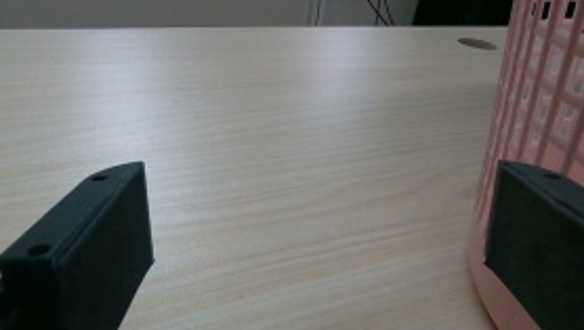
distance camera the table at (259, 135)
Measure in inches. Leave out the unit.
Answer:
12
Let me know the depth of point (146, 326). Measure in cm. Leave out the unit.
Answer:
17
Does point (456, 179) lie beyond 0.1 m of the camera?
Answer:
yes
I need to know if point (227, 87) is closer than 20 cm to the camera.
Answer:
no
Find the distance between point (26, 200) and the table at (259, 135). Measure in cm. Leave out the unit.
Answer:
14
